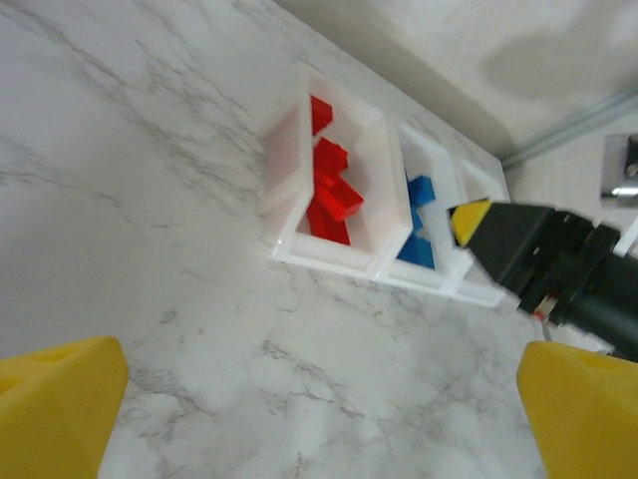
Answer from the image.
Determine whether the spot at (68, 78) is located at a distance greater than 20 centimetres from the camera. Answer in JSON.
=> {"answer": true}
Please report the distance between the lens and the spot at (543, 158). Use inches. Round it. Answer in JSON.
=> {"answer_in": 32}
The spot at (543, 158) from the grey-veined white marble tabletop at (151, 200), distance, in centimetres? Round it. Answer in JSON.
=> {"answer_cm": 80}
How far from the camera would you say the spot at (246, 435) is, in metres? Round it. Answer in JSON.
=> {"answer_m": 0.29}
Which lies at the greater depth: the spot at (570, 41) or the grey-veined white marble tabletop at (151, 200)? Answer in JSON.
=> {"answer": "spot at (570, 41)"}
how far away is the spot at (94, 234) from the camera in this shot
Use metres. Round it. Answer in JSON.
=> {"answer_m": 0.27}
